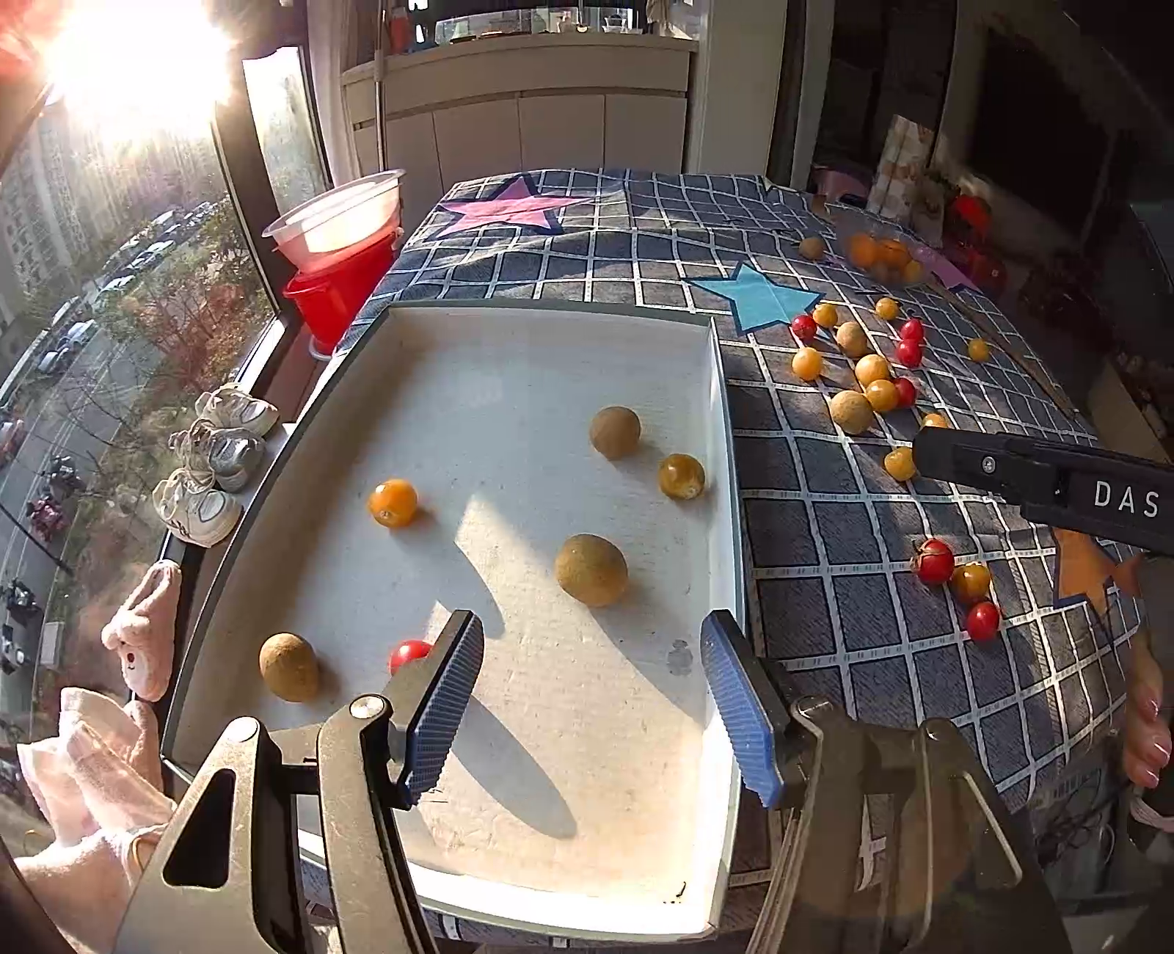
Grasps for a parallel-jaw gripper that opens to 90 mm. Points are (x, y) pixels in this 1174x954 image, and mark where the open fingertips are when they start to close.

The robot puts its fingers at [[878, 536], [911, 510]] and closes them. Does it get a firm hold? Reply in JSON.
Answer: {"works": false, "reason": "misses"}

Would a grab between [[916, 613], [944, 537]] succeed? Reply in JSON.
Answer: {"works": true}

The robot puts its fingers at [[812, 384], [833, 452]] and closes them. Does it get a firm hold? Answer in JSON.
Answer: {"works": false, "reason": "slips"}

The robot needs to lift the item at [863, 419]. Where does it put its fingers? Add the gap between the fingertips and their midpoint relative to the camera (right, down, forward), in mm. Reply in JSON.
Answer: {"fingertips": [[817, 412], [876, 426]], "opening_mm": 44, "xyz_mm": [156, -50, 241]}

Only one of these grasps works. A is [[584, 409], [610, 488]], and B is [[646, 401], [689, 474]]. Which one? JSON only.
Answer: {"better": "A", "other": "misses"}

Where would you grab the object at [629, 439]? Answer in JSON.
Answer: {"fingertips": [[573, 435], [654, 451]]}

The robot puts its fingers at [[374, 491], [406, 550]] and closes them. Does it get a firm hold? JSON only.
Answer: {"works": true}

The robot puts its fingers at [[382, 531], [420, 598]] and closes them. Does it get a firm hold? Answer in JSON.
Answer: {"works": false, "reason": "finger_hits_object"}

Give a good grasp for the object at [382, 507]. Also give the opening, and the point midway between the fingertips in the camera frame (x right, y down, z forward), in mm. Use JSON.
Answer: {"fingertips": [[354, 543], [446, 484]], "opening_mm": 52, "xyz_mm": [-88, 5, 195]}

